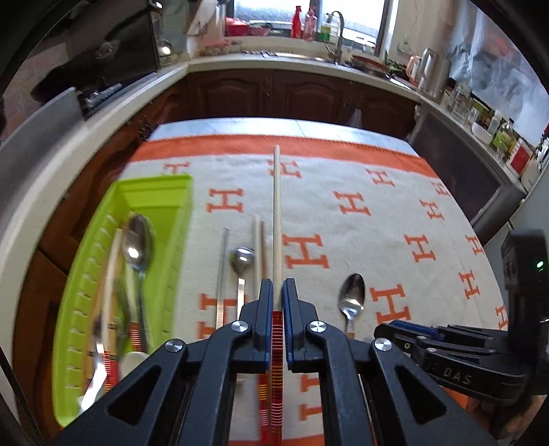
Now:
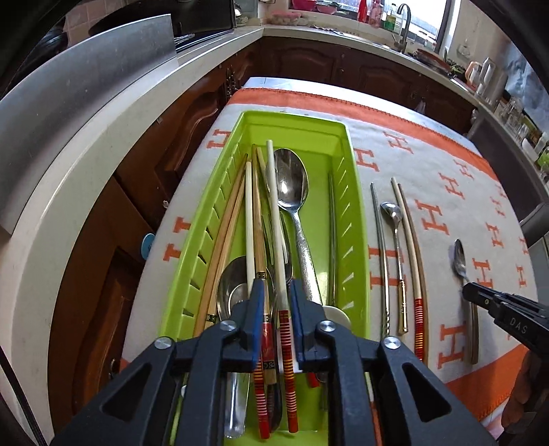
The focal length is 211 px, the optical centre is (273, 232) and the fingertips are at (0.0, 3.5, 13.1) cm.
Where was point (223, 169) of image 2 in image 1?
[92, 242]
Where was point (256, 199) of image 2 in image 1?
[115, 264]
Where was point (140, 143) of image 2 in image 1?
[53, 220]
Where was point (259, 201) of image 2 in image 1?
[118, 265]
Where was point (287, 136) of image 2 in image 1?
[154, 196]
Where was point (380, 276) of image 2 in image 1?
[214, 327]
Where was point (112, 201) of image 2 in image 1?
[41, 269]
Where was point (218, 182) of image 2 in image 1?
[87, 254]
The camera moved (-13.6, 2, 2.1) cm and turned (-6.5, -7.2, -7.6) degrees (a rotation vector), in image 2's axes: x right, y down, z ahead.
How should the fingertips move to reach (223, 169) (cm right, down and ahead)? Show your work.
In image 1: (92, 242)
Lens distortion: too large to triangulate
Depth ≈ 17.5 cm
Right of the camera ≈ -4.3 cm
Down from the camera ≈ -5.5 cm
Offset = (right, down, depth) − fingertips = (-4.3, -5.5, 17.5) − (0.0, 3.5, 13.1) = (-4.3, -9.0, 4.4) cm
Is that point where the fingertips would close? no
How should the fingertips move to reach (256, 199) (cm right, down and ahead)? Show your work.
In image 1: (115, 264)
Lens distortion: too large to triangulate
Depth ≈ 18.5 cm
Right of the camera = (x − centre x) × depth ÷ focal length = (256 − 273) × 18.5 ÷ 211 = -1.5 cm
Down from the camera = (y − centre y) × depth ÷ focal length = (199 − 232) × 18.5 ÷ 211 = -2.9 cm
Offset = (right, down, depth) − fingertips = (-1.5, -2.9, 18.5) − (0.0, 3.5, 13.1) = (-1.5, -6.4, 5.4) cm
Is that point where the fingertips would close? no
